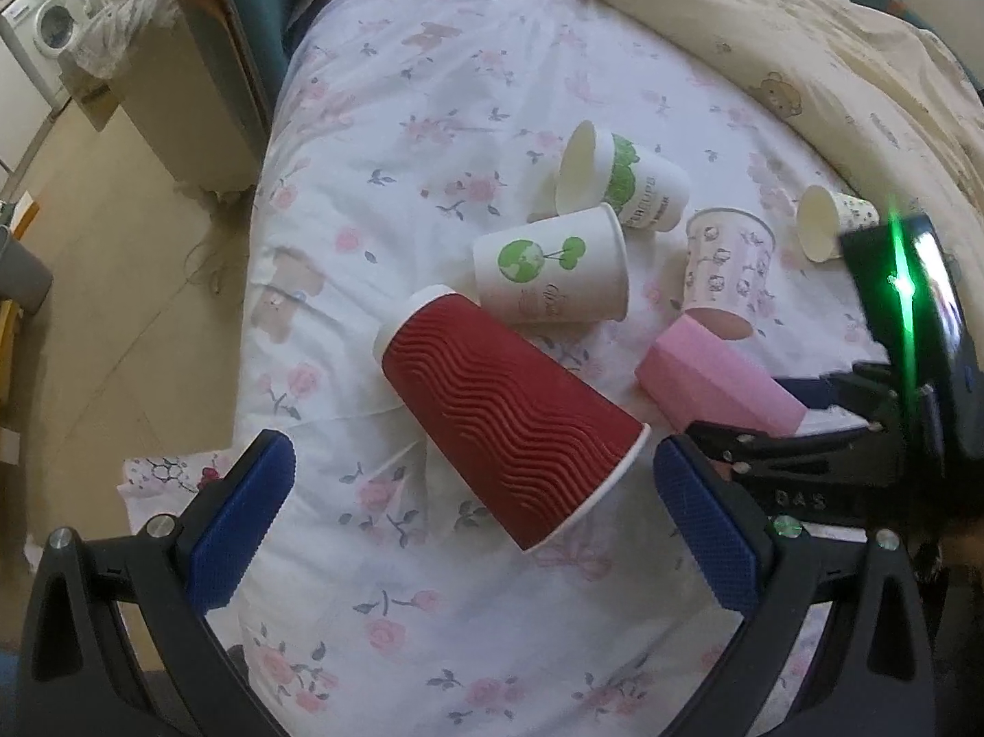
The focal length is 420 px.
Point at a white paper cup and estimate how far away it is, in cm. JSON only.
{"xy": [560, 269], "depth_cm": 21.7}
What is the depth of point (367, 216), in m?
0.280
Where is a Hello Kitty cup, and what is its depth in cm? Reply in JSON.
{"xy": [731, 247], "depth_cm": 22.8}
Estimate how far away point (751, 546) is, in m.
0.059
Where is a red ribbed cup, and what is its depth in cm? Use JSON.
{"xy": [525, 432], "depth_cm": 16.6}
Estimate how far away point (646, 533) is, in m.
0.212
